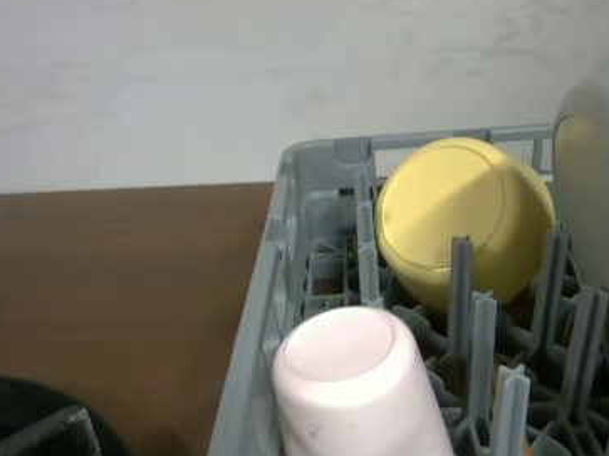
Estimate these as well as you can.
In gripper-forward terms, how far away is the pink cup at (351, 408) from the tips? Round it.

About 8 cm

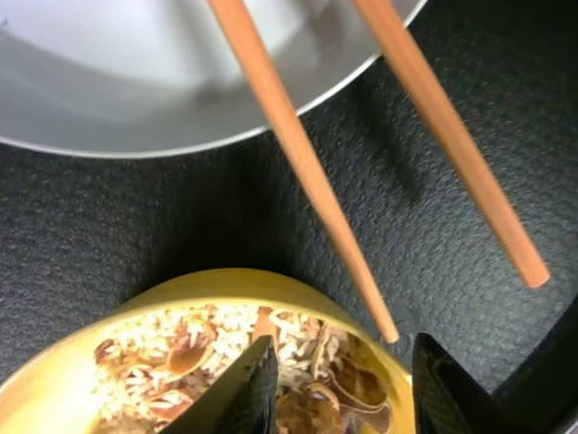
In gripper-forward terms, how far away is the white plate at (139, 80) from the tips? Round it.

About 5 cm

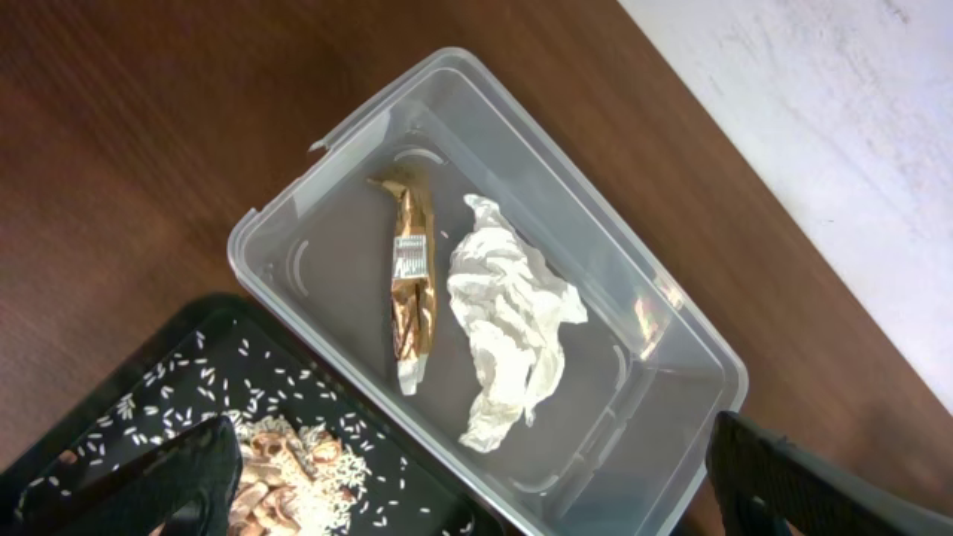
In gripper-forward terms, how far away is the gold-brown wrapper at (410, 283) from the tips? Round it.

About 23 cm

